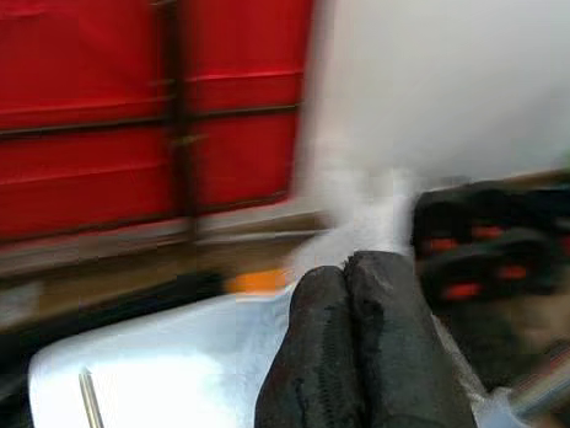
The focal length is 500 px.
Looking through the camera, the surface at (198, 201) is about 91.7 cm away.
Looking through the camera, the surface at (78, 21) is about 71.8 cm away.
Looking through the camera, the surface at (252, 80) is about 85.9 cm away.
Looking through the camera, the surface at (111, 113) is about 81.4 cm away.
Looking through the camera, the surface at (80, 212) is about 90.7 cm away.
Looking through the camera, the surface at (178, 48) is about 74.8 cm away.
